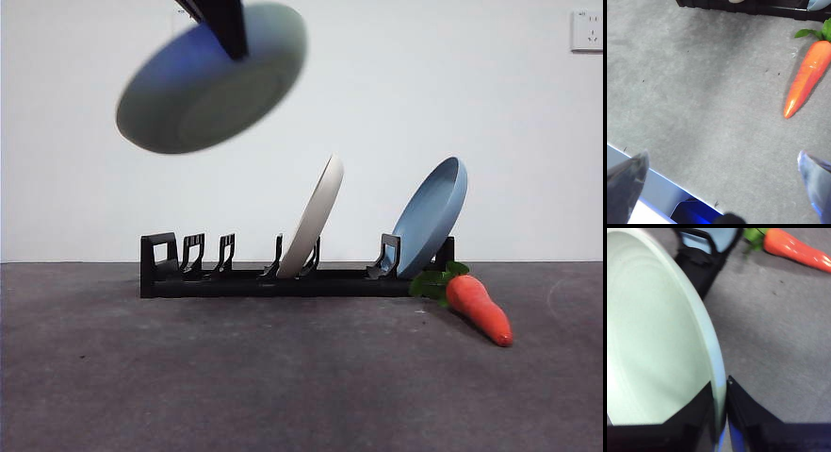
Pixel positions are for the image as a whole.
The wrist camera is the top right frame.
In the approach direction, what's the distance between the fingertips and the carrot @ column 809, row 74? 23.0 centimetres
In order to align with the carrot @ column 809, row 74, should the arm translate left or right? right
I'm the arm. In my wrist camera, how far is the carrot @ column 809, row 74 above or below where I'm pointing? 0.7 centimetres up
